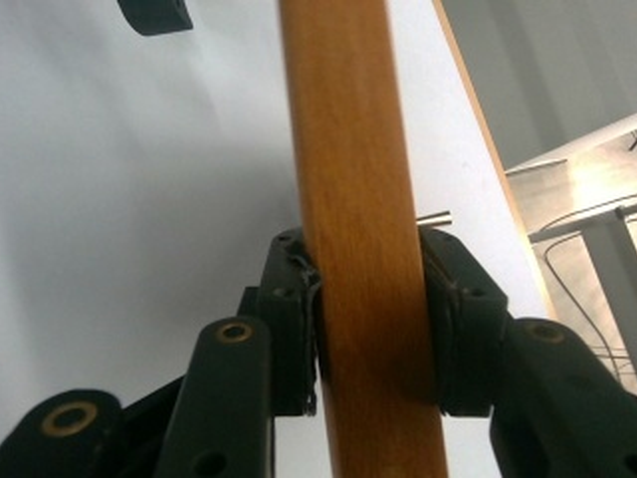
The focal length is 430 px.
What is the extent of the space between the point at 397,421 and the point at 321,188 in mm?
49

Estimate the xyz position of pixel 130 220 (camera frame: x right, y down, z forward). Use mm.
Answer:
(-81, -8, 189)

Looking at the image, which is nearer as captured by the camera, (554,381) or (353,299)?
(554,381)

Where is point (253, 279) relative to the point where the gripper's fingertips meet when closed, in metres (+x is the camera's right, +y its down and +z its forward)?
(-0.043, 0.014, 0.106)

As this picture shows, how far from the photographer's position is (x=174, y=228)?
20.0 cm

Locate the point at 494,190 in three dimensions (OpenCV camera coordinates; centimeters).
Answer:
(16.5, -4.6, 40.2)

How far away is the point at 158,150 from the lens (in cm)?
20.6

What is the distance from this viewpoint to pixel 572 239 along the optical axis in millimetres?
2548

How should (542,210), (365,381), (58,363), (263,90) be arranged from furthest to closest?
(542,210) > (263,90) > (58,363) > (365,381)

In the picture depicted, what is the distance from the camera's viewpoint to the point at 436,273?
88mm

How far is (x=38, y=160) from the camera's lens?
17.2 cm

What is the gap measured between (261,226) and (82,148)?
0.294ft

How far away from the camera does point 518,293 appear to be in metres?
0.382

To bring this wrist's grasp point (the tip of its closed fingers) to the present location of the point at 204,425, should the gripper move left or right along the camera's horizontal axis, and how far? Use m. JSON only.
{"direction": "left", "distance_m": 0.025}

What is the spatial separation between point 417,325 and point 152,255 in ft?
0.458

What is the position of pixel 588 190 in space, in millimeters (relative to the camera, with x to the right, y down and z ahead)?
(1804, -326, 2845)

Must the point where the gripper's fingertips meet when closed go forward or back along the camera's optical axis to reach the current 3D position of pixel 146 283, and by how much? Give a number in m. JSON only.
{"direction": "forward", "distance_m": 0.074}

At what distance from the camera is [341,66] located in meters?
0.089

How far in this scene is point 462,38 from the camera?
174.8 cm

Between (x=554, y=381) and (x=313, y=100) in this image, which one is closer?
(x=554, y=381)

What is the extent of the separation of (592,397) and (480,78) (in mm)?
1925

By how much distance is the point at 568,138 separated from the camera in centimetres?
159.0

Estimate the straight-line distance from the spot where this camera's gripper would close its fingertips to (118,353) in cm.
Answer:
11.4

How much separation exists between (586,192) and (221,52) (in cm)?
313.4

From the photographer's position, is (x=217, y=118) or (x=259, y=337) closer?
(x=259, y=337)

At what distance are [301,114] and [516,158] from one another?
6.161 ft

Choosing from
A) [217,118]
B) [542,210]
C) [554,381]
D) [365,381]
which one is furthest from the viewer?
[542,210]
